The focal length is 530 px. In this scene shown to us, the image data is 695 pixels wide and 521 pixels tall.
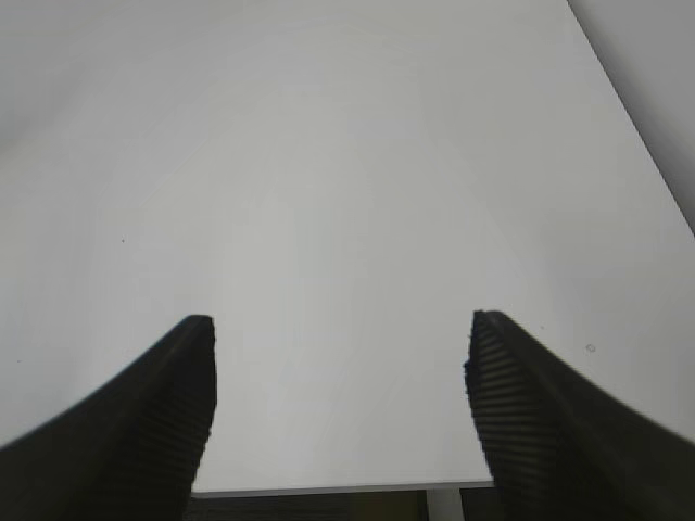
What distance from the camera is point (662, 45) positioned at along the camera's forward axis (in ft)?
1.679

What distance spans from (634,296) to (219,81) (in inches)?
16.82

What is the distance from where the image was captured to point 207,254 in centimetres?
41.8

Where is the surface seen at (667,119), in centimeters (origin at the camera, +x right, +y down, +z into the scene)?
(29.9, -11.4, 50.7)

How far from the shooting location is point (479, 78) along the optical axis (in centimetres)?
56.8

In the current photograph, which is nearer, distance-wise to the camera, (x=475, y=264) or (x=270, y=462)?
(x=270, y=462)

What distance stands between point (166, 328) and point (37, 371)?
8.4cm

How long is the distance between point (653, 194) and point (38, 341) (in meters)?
0.500

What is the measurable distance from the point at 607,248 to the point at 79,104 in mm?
494

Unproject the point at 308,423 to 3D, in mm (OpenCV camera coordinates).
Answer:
(-26, 117, 343)

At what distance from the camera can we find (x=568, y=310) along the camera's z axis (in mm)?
397

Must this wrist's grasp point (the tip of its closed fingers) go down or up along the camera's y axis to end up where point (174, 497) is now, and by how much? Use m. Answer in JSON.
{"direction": "down", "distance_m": 0.020}

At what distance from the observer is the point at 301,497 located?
12.99 inches

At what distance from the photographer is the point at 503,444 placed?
0.101 meters

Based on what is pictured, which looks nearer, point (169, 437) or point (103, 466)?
point (103, 466)

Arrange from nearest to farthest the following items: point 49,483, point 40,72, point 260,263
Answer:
1. point 49,483
2. point 260,263
3. point 40,72

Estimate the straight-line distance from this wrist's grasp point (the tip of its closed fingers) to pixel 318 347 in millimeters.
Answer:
259

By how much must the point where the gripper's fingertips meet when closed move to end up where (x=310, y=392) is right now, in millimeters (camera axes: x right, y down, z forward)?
(-26, 75, 234)

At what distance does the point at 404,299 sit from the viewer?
400 millimetres

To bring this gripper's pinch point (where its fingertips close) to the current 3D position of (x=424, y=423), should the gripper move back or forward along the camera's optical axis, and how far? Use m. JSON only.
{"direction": "forward", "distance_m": 0.224}

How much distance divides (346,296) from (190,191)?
16.8 centimetres

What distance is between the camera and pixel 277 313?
0.389m

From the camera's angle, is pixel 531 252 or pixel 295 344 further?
pixel 531 252

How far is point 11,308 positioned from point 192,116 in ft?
0.757

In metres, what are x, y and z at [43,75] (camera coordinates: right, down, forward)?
(-0.307, -0.166, 0.539)

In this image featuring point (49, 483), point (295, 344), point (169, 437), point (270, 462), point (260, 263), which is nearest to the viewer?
point (49, 483)

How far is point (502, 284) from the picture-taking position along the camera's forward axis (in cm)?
41.0
